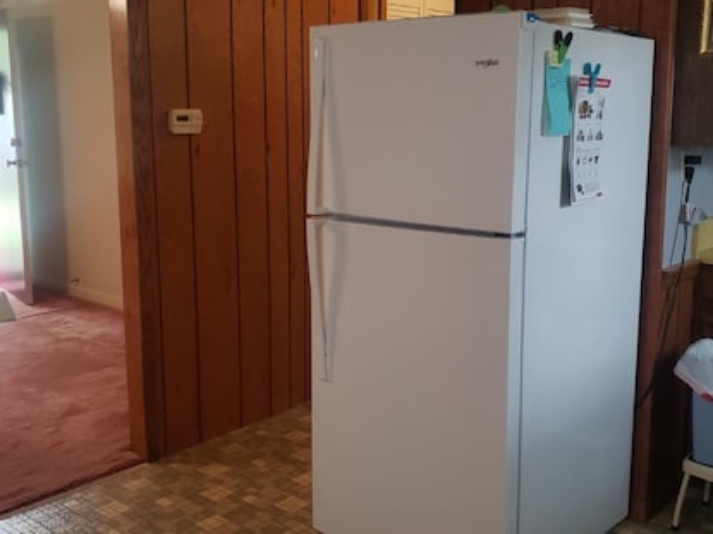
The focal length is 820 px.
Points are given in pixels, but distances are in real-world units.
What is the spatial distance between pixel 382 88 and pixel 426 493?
111 cm

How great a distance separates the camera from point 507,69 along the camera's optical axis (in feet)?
6.26

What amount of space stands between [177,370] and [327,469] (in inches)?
38.9

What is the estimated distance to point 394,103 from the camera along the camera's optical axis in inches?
84.3

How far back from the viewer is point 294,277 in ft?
12.1

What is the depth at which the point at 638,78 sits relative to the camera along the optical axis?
2.35m

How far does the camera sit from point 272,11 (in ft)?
11.1

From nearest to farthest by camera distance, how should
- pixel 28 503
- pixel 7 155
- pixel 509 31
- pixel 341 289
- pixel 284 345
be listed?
pixel 509 31, pixel 341 289, pixel 28 503, pixel 284 345, pixel 7 155

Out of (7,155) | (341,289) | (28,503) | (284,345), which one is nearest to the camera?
(341,289)

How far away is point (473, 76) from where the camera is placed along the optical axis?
6.46ft

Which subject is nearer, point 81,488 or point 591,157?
point 591,157

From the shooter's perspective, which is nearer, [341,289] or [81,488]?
[341,289]

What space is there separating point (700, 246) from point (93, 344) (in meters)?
3.38

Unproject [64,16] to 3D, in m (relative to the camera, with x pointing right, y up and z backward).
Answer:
(-1.91, 1.65, -5.44)

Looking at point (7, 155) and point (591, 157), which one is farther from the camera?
point (7, 155)

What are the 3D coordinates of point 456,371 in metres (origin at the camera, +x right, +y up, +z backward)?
(0.26, -0.27, -2.11)

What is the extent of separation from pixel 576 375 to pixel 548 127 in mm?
727

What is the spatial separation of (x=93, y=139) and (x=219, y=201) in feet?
8.14

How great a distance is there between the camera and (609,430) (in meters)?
2.49

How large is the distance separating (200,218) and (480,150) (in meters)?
1.57

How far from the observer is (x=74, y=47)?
5429mm

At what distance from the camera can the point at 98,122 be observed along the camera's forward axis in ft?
17.6

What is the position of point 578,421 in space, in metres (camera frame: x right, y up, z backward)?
(0.64, -0.45, -2.33)
